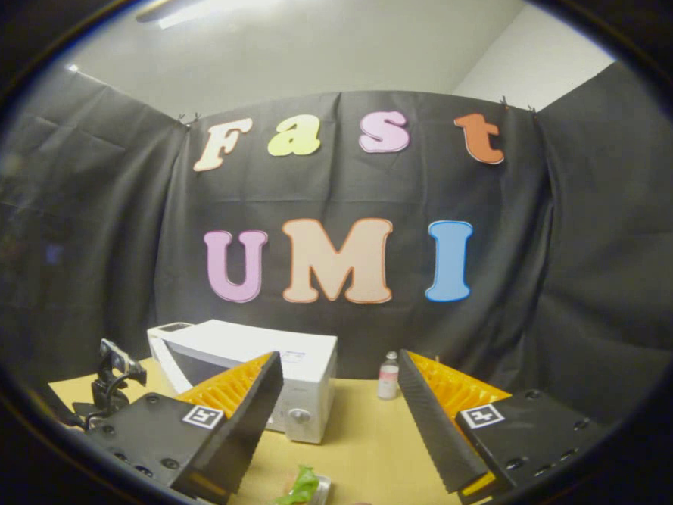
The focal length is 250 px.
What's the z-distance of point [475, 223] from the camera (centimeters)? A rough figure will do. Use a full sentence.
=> In this image, the depth of point [475, 223] is roughly 72 cm.
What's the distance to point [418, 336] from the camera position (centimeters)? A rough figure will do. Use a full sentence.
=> In this image, the depth of point [418, 336] is roughly 73 cm.
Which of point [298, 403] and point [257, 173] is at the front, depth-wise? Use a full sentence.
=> Of point [298, 403] and point [257, 173], the camera is closer to point [298, 403].
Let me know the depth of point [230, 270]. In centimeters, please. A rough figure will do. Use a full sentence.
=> Point [230, 270] appears at a camera distance of 84 cm.
